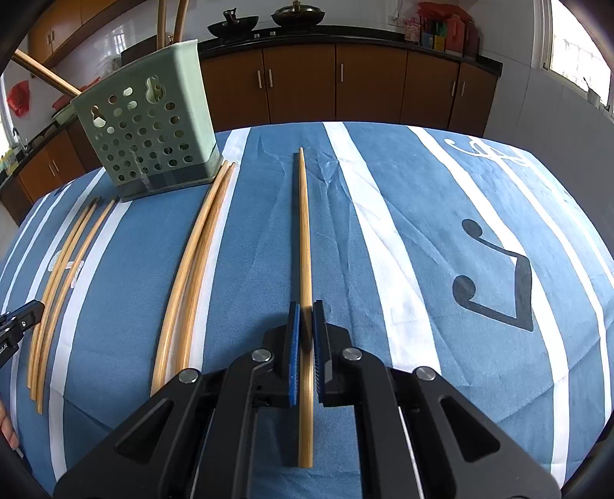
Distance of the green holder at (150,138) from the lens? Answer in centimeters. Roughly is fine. approximately 17 cm
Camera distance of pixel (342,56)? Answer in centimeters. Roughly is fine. approximately 93 cm
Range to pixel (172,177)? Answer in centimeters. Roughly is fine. approximately 21 cm
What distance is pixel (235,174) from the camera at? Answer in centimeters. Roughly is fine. approximately 22 cm
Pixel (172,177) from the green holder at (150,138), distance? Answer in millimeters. approximately 50 mm
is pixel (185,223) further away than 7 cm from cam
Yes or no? yes
